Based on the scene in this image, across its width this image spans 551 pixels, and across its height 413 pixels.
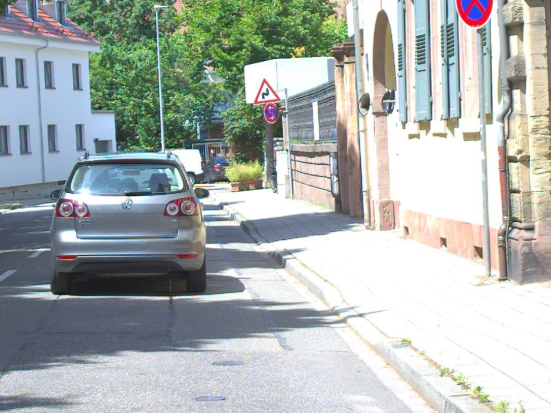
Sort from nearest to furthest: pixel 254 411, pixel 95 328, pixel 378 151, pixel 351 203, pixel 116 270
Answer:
1. pixel 254 411
2. pixel 95 328
3. pixel 116 270
4. pixel 378 151
5. pixel 351 203

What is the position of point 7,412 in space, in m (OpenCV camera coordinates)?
(-1.64, 1.26, 10.90)

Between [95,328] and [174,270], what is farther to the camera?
[174,270]

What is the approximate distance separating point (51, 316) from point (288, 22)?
55.3 metres

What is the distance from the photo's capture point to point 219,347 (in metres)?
14.7

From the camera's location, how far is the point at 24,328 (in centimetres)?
1626

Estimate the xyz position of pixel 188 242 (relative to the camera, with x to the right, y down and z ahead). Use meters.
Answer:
(-0.92, 0.38, 18.91)

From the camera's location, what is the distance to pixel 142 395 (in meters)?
11.7

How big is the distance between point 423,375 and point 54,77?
6748 cm

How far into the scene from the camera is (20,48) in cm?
7420

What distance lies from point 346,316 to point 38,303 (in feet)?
11.4

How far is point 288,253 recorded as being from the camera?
29.0 metres

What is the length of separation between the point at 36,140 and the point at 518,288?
59414 millimetres

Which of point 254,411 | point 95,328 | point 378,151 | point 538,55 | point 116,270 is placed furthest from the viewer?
point 378,151

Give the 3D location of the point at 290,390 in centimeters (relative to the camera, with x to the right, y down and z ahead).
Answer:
(10, 123, 1200)

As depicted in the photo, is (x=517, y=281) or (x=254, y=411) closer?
(x=254, y=411)

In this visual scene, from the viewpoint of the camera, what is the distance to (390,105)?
100 ft

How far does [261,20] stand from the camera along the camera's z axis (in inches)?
2852

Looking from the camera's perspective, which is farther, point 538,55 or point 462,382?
point 538,55

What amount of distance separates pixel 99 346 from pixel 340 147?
26.3 metres

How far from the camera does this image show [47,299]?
1957 cm

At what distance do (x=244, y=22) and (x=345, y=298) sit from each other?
55.0 metres

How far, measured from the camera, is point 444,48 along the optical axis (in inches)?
940
